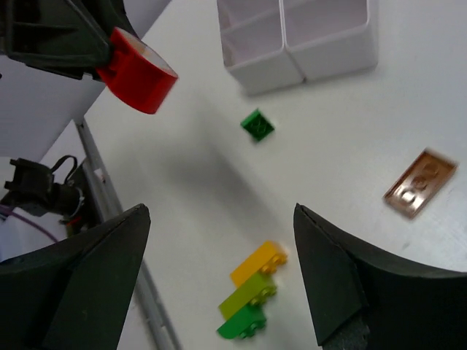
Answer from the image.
(1) Along the approach direction, how far is the white four-compartment container located at (314, 27) past the fingertips in centimetres? Tell me briefly.
Solution: 29.4 centimetres from the fingertips.
(2) Is the green brick located at (258, 287) left or right of the gripper, and by how much in centimetres? Tell me briefly.
Solution: About 3.3 centimetres to the right.
(3) L/R offset to the white four-compartment container located at (314, 27) from the tips in centimetres? Tell me briefly.
Solution: Just about 10.6 centimetres to the right.
(4) Side offset from my fingertips to the green lego located at (249, 320) in centimetres? Reply in plain English.
Solution: Roughly 2.3 centimetres to the right for the green lego located at (249, 320).
(5) Would lining up on the brown lego located at (428, 173) mean heading right?
Solution: yes
